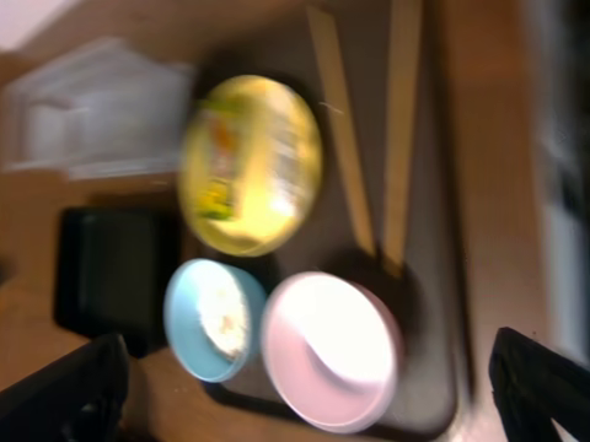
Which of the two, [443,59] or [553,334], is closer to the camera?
[553,334]

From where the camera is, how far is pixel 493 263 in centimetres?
28.5

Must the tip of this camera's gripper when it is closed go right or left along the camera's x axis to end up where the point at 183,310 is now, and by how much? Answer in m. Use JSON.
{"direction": "left", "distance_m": 0.124}

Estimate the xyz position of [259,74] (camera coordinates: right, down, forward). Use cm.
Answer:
(-3.7, -15.8, 42.8)

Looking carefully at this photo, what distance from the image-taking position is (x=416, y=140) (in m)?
0.321

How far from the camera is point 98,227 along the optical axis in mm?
623

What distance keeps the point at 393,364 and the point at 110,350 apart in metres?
0.242

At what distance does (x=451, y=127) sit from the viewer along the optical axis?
0.307 m

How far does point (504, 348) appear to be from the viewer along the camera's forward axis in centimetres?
8.2

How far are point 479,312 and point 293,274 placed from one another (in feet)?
0.563

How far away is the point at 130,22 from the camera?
1.978ft

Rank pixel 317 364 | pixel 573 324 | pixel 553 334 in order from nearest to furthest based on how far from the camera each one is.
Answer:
pixel 573 324, pixel 553 334, pixel 317 364

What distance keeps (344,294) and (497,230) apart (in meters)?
0.124

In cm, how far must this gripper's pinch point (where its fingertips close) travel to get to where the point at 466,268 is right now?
23.7

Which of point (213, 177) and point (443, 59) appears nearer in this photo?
point (443, 59)

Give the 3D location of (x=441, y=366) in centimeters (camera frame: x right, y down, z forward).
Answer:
(11.2, 11.1, 30.0)

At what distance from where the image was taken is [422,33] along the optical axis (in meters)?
0.320

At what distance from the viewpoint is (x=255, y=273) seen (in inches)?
16.61

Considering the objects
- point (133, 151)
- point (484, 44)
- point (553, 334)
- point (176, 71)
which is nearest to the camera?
point (553, 334)

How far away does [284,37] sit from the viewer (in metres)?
0.409

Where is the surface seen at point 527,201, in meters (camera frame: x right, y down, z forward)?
(0.162, -0.013, 0.273)

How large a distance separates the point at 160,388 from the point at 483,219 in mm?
442

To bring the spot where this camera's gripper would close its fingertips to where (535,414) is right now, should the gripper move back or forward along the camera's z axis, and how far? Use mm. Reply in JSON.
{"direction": "back", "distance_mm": 29}

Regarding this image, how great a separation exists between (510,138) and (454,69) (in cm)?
7.1

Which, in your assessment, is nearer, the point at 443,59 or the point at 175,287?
the point at 443,59

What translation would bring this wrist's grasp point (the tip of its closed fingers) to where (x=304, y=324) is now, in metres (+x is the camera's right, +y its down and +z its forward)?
(0.007, 0.059, 0.263)

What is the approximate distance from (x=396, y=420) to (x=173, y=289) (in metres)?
0.256
